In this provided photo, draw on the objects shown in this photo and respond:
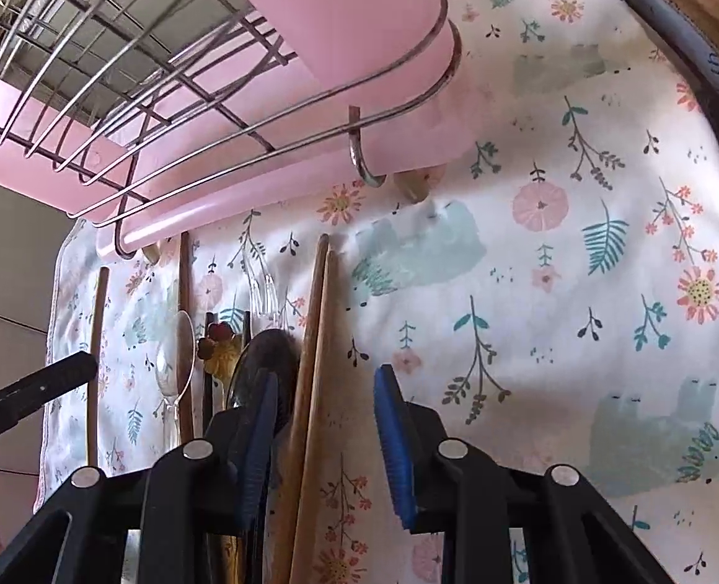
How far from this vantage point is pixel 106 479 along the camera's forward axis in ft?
0.202

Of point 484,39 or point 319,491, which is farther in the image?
point 484,39

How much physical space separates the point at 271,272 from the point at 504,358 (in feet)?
0.377

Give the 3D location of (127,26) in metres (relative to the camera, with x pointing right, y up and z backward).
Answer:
(-0.598, 0.708, -0.689)

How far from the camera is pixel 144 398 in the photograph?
0.691 feet

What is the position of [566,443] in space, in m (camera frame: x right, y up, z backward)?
(0.072, -0.052, -0.111)

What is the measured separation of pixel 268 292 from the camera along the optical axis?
0.182 m

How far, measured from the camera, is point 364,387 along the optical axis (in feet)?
0.497

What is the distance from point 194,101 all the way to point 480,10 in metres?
0.189

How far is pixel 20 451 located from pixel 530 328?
1.040m

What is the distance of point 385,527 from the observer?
12.8 cm

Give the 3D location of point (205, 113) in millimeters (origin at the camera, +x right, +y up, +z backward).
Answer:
(-90, 106, -196)

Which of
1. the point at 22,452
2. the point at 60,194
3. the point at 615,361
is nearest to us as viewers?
the point at 615,361

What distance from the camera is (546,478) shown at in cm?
7.1

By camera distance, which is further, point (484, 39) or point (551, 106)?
point (484, 39)

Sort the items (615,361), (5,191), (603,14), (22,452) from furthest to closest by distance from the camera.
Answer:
(5,191)
(22,452)
(603,14)
(615,361)

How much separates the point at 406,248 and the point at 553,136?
0.083 meters

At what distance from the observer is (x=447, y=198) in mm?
159

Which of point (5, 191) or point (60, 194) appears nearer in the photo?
point (60, 194)

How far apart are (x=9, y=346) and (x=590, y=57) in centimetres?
106.3

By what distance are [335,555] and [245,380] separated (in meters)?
0.089

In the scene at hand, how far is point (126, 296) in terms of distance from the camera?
0.812 feet

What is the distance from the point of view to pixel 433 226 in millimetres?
158
